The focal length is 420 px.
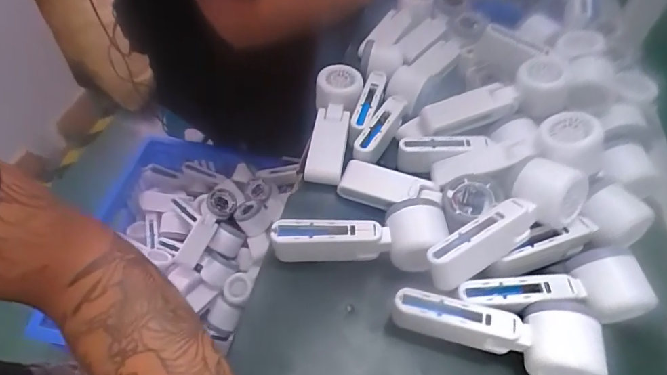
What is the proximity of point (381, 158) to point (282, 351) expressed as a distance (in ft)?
0.750

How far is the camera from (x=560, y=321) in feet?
1.094

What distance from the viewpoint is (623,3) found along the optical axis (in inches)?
24.05

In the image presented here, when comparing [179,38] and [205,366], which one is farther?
[179,38]

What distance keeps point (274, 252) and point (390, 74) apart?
25.6 centimetres

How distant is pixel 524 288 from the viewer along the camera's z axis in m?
0.362

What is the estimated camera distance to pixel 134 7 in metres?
0.713

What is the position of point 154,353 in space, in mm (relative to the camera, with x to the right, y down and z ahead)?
(-118, 109, 276)

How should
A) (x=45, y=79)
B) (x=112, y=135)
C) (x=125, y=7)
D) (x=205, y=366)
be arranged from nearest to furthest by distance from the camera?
(x=205, y=366) < (x=125, y=7) < (x=45, y=79) < (x=112, y=135)

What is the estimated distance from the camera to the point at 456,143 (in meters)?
0.453

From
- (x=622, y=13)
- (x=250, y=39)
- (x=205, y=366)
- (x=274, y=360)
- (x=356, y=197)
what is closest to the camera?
(x=205, y=366)

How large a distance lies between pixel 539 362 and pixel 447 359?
72 millimetres

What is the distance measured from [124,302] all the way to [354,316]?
0.623ft

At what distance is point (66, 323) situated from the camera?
300mm

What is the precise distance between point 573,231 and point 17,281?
1.473 feet

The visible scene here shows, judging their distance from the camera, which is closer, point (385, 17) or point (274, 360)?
point (274, 360)

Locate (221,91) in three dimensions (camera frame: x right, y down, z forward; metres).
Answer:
(-0.206, -0.176, 0.773)

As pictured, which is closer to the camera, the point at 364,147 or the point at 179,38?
the point at 364,147

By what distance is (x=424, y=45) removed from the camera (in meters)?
0.573

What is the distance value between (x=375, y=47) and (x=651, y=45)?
576 millimetres

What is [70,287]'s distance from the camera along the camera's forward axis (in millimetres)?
297

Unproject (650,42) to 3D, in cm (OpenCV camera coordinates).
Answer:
(55.6, -25.5, 73.8)

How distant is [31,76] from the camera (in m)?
1.141
